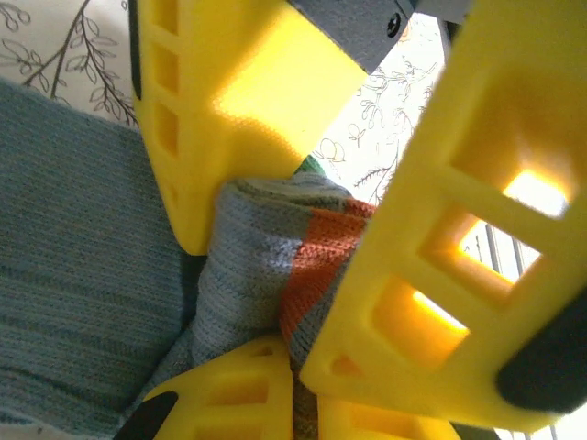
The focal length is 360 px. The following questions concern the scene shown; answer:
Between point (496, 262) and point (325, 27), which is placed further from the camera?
point (496, 262)

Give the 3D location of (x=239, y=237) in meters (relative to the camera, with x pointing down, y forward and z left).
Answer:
(0.003, 0.070, 0.011)

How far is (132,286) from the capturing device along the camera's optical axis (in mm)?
88

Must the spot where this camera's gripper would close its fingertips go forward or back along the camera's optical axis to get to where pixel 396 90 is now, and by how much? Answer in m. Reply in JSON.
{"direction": "forward", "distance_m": 0.098}

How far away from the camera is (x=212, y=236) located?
8.0 centimetres

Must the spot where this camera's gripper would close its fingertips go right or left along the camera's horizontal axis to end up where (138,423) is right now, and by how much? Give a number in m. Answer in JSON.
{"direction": "left", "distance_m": 0.027}

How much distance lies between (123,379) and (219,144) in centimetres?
5.9

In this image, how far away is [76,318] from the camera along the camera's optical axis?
3.17 inches

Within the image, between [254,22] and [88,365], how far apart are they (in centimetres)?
8.0

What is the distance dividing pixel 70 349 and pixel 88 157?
49 mm

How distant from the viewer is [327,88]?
8.7 centimetres

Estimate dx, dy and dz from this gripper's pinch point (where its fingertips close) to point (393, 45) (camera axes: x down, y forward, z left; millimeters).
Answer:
(-82, 2, -24)

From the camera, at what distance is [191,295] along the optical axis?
0.096 m

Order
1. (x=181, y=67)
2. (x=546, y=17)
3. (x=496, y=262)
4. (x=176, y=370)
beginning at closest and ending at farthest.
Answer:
(x=546, y=17) < (x=181, y=67) < (x=176, y=370) < (x=496, y=262)

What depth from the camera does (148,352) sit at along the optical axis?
3.42 inches

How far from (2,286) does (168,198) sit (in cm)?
4.0

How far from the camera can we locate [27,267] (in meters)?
0.080

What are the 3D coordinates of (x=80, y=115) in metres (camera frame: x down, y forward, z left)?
(-0.029, 0.099, 0.060)

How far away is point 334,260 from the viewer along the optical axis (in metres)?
0.075

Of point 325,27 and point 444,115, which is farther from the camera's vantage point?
point 325,27

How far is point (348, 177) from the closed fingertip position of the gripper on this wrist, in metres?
0.086

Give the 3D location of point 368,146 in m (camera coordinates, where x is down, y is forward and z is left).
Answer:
(-0.035, 0.170, -0.034)

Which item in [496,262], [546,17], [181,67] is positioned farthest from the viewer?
[496,262]

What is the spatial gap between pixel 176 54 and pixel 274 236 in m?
0.038

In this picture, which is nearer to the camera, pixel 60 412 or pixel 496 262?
pixel 60 412

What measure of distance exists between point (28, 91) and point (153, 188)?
41 mm

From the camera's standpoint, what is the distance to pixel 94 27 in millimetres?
110
